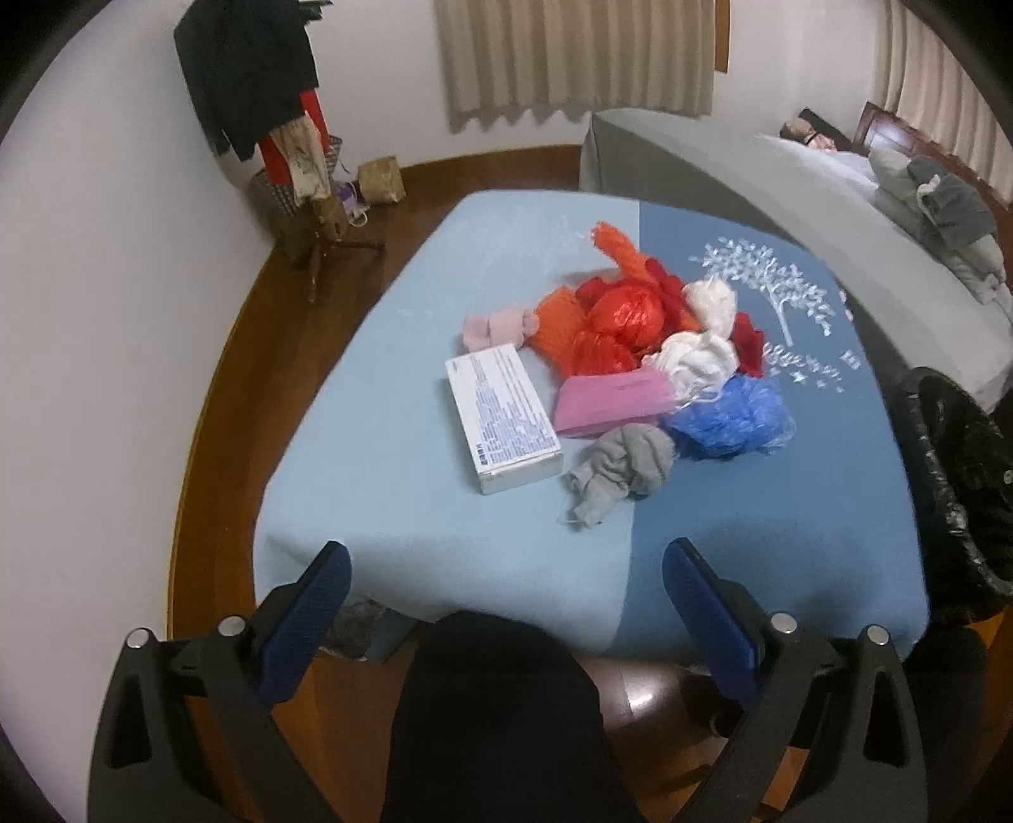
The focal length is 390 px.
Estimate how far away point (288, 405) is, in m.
1.027
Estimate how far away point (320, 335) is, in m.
1.194
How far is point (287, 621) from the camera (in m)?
0.073
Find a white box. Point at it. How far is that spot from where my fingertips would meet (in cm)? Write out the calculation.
Where the fingertips would meet: at (506, 532), depth ~ 13.1 cm
White box: at (508, 430), depth ~ 25.2 cm
Forward = object depth - fingertip depth = 25.2 - 13.1 = 12.1 cm
Right of the fingertips ~ 0.1 cm
Down from the fingertips ~ -3.5 cm
Total distance = sqrt(forward**2 + right**2 + down**2) = sqrt(12.1**2 + 0.1**2 + (-3.5)**2) = 12.6 cm
